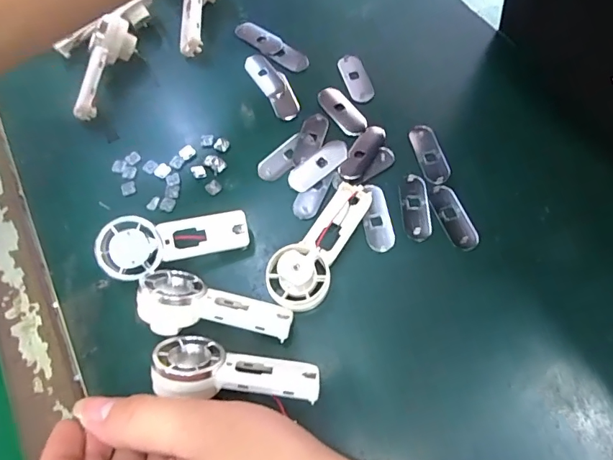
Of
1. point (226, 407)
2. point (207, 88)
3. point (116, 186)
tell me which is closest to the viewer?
point (226, 407)

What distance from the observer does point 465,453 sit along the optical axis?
0.825ft

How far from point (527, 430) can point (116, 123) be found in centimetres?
36.3

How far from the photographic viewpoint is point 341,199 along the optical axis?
0.31 meters

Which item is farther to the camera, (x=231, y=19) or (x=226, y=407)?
(x=231, y=19)

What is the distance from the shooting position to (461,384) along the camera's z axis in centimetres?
27.3

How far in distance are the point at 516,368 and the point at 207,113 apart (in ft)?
0.95

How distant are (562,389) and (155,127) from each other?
0.34 meters

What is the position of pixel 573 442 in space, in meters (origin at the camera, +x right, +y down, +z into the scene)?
(0.150, 0.119, 0.247)

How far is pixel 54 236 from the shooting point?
321mm

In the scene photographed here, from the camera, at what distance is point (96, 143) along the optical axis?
353mm

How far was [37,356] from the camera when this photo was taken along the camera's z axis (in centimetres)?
28.3

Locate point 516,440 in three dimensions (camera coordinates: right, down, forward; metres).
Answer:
(0.121, 0.122, 0.253)

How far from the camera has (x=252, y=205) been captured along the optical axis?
1.046 feet

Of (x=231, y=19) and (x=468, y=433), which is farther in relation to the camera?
(x=231, y=19)

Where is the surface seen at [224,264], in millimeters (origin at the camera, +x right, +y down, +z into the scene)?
(-55, 23, 294)

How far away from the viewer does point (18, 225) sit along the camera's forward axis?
12.76 inches

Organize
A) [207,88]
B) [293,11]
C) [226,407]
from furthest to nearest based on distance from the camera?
[293,11] → [207,88] → [226,407]

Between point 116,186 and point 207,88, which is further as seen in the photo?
point 207,88

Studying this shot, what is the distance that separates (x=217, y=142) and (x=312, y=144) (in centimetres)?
7.4

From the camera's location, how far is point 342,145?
332mm

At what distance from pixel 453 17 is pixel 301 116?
18.0cm

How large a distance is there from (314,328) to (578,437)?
0.529 ft
